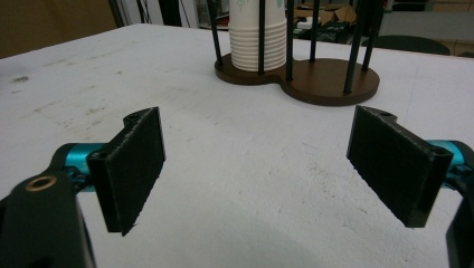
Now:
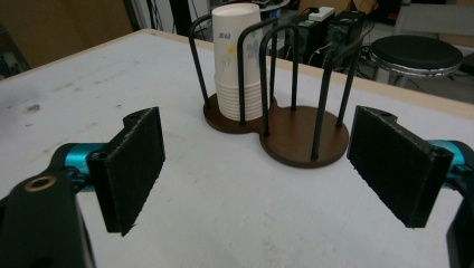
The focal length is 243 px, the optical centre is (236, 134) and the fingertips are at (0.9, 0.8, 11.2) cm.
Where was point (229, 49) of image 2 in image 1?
out of view
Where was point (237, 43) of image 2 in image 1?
out of view
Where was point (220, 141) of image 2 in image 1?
[237, 91]
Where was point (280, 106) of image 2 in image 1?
[297, 60]
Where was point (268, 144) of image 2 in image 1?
[293, 86]
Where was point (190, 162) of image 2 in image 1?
[207, 108]
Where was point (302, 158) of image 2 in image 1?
[333, 94]
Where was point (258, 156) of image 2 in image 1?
[283, 100]
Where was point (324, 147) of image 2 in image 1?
[355, 86]
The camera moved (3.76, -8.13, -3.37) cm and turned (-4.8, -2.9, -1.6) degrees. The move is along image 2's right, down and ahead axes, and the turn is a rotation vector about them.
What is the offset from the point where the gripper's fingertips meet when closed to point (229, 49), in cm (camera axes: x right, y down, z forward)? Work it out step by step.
In image 1: out of view, so can't triangulate
Depth by eye ≈ 26.7 cm
Right of the camera = (x - centre x) * depth / focal length = (229 - 236) * 26.7 / 243 = -0.8 cm
Down from the camera = (y - centre y) * depth / focal length = (49 - 134) * 26.7 / 243 = -9.3 cm
Offset = (right, down, depth) - fingertips = (-0.8, -9.3, 26.7) - (0.9, 0.8, 11.2) = (-1.7, -10.1, 15.5) cm
Would the fingertips close on that exact spot? no
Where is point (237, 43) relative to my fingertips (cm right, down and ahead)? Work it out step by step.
In image 1: out of view, so can't triangulate
Depth by eye ≈ 24.7 cm
Right of the camera = (x - centre x) * depth / focal length = (237 - 236) * 24.7 / 243 = 0.1 cm
Down from the camera = (y - centre y) * depth / focal length = (43 - 134) * 24.7 / 243 = -9.2 cm
Offset = (right, down, depth) - fingertips = (0.1, -9.2, 24.7) - (0.9, 0.8, 11.2) = (-0.8, -10.0, 13.5) cm
Would the fingertips close on that exact spot? no
